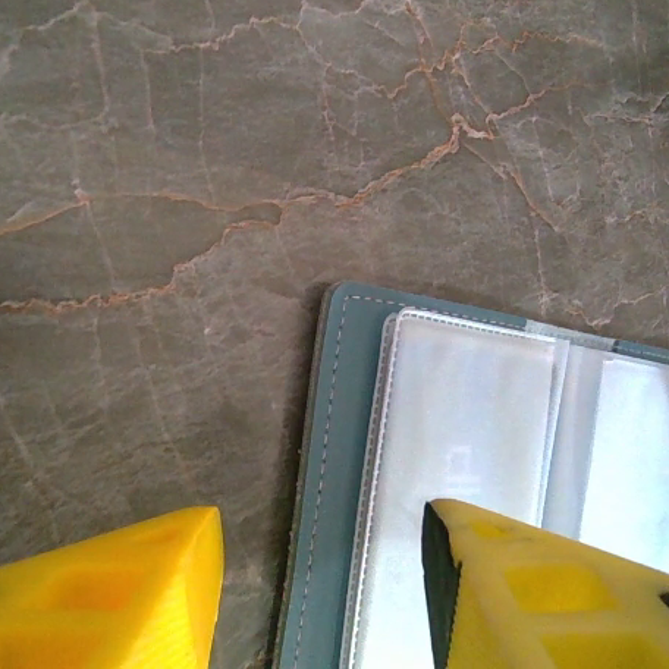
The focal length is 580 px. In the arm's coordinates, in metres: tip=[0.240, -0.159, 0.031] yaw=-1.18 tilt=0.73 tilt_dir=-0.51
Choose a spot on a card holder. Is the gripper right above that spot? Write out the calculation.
Card holder: at (342, 449)
Going straight down, the gripper lands at: (256, 496)
Error right in the picture ≈ 0.016 m
Error up in the picture ≈ 0.008 m
Picture right, in the arm's axes = (cos(yaw), sin(yaw)) = (cos(-1.18), sin(-1.18)) = (0.381, -0.925)
Picture up, in the arm's axes = (-sin(yaw), cos(yaw)) = (0.925, 0.381)
Move = error right · picture right + error up · picture up = 0.016 · (0.381, -0.925) + 0.008 · (0.925, 0.381) = (0.013, -0.012) m
New position = tip + move = (0.240, -0.159) + (0.013, -0.012) = (0.253, -0.171) m
Length of the move = √(0.013² + (-0.012)²) = 0.018 m
Lined up (within 0.02 m)? 0.018 < 0.02, so yes
